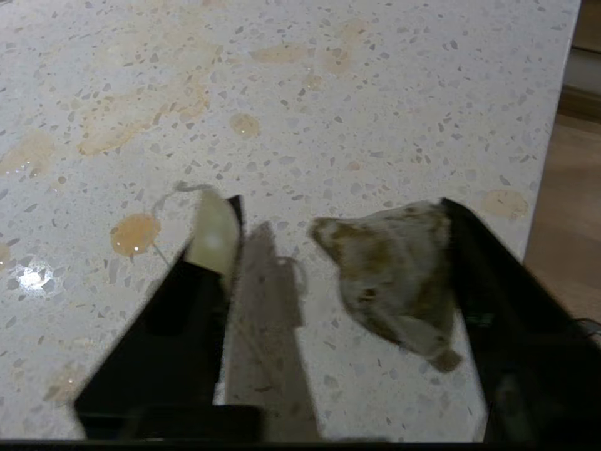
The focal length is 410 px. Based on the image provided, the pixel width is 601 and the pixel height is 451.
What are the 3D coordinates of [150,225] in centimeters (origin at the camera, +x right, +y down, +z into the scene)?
(-5.0, 0.0, 13.7)

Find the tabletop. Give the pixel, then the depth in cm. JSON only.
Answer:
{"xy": [344, 82], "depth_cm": 15.6}

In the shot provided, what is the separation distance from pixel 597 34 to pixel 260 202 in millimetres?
1551

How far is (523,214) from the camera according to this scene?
13.0 cm

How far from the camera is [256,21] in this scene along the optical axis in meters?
0.172

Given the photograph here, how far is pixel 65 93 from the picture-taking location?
163mm

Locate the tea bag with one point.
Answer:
[399, 275]

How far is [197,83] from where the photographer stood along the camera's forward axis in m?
0.160

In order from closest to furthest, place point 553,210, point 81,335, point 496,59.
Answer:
point 81,335, point 496,59, point 553,210

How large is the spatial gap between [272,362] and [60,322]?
0.220 ft

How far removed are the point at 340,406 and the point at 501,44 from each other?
0.145 metres

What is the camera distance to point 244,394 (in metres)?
0.114

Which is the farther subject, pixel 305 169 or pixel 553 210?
pixel 553 210

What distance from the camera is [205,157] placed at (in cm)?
14.6

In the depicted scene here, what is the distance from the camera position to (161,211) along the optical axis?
0.455 feet

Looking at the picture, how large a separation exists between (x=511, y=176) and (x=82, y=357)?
14.7 centimetres

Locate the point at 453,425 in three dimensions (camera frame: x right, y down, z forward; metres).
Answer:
(0.041, 0.054, 0.107)

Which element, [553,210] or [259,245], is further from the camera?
[553,210]

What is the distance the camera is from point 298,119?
0.493ft
